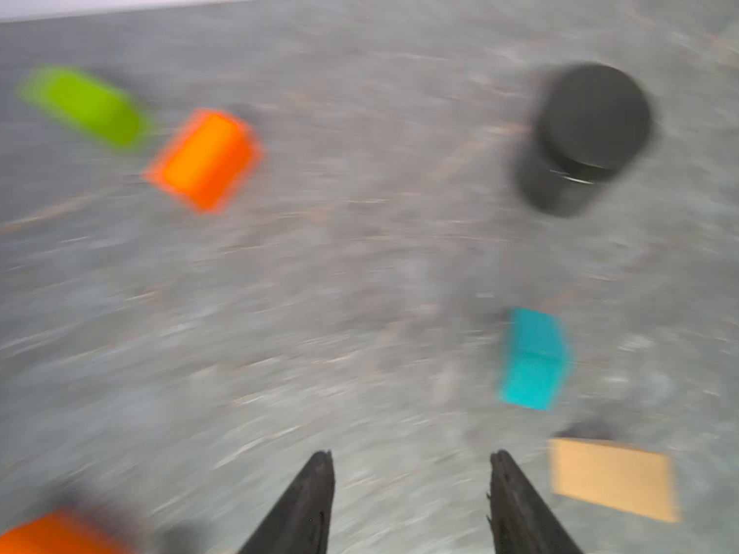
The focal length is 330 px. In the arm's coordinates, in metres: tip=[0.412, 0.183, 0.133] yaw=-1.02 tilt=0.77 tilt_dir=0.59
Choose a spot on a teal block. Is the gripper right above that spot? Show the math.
Teal block: at (537, 349)
Going straight down, the gripper lands at: (413, 434)
Offset right in the image ~ 0.073 m
Offset up in the image ~ 0.046 m
Image right, in the arm's axes = (cos(yaw), sin(yaw)) = (cos(-1.02), sin(-1.02)) = (0.523, -0.852)
Image up, in the arm's axes = (-sin(yaw), cos(yaw)) = (0.852, 0.523)
Move = offset right * image right + offset up * image up = 0.073 * (0.523, -0.852) + 0.046 * (0.852, 0.523) = (0.077, -0.038) m
Target = tip + move = (0.412, 0.183) + (0.077, -0.038) = (0.489, 0.145) m
Distance to move = sqrt(0.077**2 + (-0.038)**2) = 0.086 m
Lined up (within 0.02 m)? 0.086 >= 0.02, so no
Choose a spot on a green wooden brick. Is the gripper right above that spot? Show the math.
Green wooden brick: at (83, 101)
Going straight down, the gripper lands at: (413, 434)
Offset right in the image ~ -0.239 m
Offset up in the image ~ 0.208 m
Image right, in the arm's axes = (cos(yaw), sin(yaw)) = (cos(-1.02), sin(-1.02)) = (0.523, -0.852)
Image up, in the arm's axes = (-sin(yaw), cos(yaw)) = (0.852, 0.523)
Move = offset right * image right + offset up * image up = -0.239 * (0.523, -0.852) + 0.208 * (0.852, 0.523) = (0.052, 0.312) m
Target = tip + move = (0.412, 0.183) + (0.052, 0.312) = (0.464, 0.495) m
Distance to move = sqrt(0.052**2 + 0.312**2) = 0.316 m
Lined up (within 0.02 m)? 0.316 >= 0.02, so no
